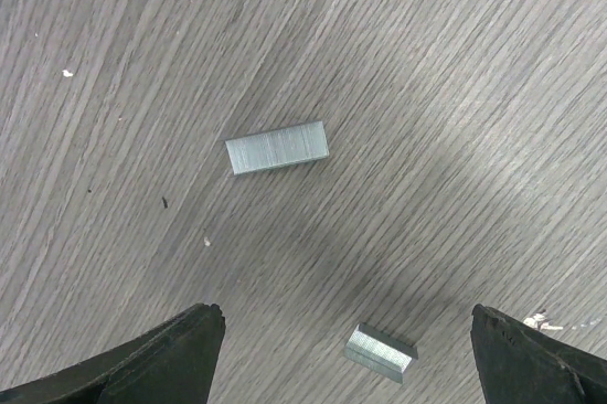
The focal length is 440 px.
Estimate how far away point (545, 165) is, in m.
0.142
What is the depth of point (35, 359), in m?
0.183
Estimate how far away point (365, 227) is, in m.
0.154
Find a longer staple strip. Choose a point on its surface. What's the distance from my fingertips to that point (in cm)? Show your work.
Where the fingertips would meet: at (344, 315), depth ≈ 14.9 cm
Longer staple strip: at (298, 144), depth ≈ 14.5 cm
Ahead = object depth - fingertip depth = 14.5 - 14.9 = -0.4 cm
Right of the fingertips ≈ -1.5 cm
Down from the fingertips ≈ -5.8 cm
Distance = sqrt(ahead^2 + right^2 + down^2) = sqrt((-0.4)^2 + (-1.5)^2 + (-5.8)^2) = 6.0 cm
